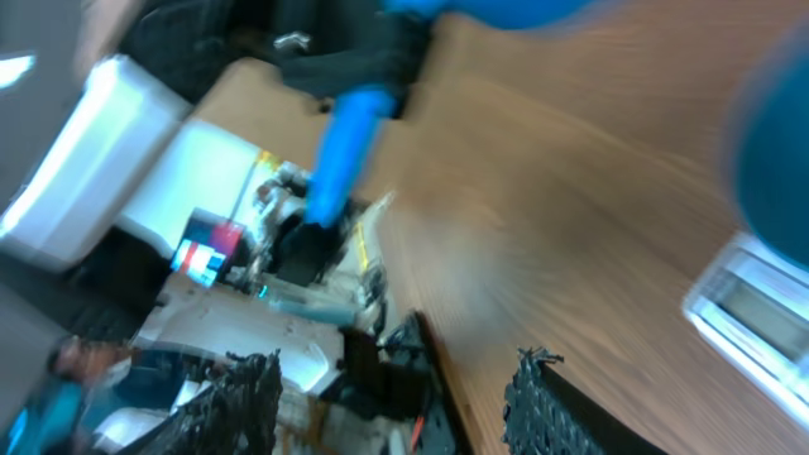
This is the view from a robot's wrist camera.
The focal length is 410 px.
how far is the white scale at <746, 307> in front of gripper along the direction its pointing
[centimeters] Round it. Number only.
15
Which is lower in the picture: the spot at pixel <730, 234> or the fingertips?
the fingertips
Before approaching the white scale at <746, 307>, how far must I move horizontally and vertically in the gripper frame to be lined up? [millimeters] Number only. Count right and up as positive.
[224, -87]
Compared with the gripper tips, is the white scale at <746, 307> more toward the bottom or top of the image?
top
